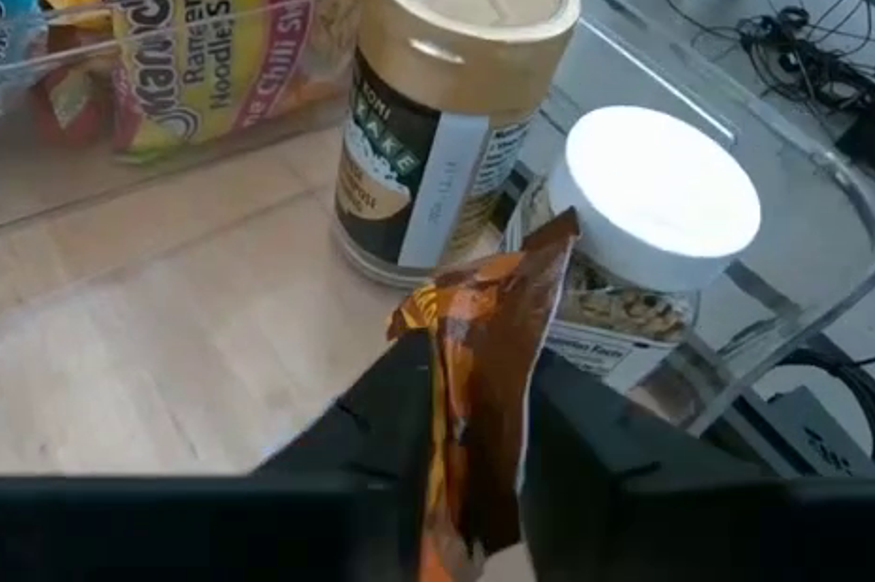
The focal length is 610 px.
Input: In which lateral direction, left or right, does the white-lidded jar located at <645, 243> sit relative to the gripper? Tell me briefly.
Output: Right, no doubt.
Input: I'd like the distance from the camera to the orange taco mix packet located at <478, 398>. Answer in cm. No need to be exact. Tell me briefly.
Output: Roughly 9 centimetres.
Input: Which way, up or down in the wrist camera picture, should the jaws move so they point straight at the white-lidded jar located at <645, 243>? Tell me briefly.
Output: I'd say up.
